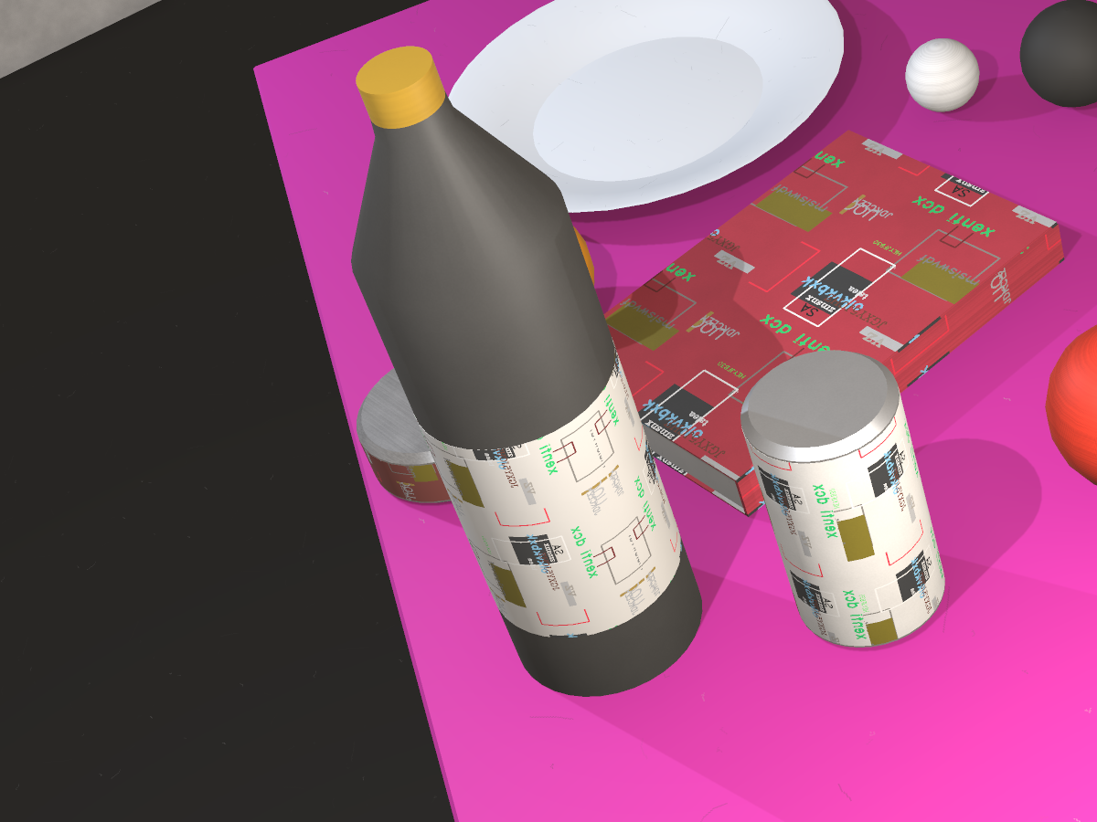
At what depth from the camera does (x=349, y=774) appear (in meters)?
2.342

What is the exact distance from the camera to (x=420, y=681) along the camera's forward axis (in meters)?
1.069

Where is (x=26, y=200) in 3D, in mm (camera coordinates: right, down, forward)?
(-747, -302, 3330)

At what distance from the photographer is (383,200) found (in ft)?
2.894

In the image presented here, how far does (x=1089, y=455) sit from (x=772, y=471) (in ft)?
0.491

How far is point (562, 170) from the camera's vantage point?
52.35 inches

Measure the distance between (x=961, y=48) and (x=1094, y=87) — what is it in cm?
7.8

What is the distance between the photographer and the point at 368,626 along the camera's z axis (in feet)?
8.176

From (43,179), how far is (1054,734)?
263.0cm

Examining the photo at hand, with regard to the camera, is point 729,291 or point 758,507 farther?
point 729,291

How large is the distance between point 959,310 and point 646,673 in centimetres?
24.6

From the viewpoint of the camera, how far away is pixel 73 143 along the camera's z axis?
341.0cm

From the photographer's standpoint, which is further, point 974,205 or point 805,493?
point 974,205

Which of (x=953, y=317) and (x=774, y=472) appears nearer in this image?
(x=774, y=472)

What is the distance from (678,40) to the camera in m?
1.395

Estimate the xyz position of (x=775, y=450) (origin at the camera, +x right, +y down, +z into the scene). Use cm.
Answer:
(9.2, 1.6, 93.9)

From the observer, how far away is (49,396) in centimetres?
296.2
